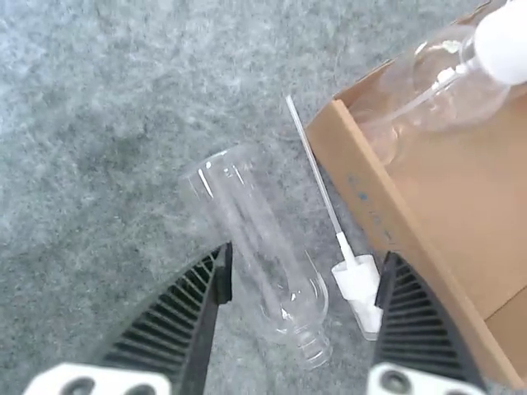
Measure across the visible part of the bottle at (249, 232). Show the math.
Real size: about 14.3 cm
Edge pixels: (211, 156), (316, 366)
Apparent size = sqrt((316 - 211)^2 + (366 - 156)^2) = 235 px
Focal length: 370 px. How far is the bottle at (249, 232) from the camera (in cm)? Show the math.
Distance from the camera = focal length * real size / apparent size = 370 * 14.3 / 235 = 22.5 cm
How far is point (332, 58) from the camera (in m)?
0.263
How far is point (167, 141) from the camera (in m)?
0.237
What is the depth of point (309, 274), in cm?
23.0
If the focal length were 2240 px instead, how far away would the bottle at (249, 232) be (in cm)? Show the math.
Distance from the camera = focal length * real size / apparent size = 2240 * 14.3 / 235 = 136.3 cm
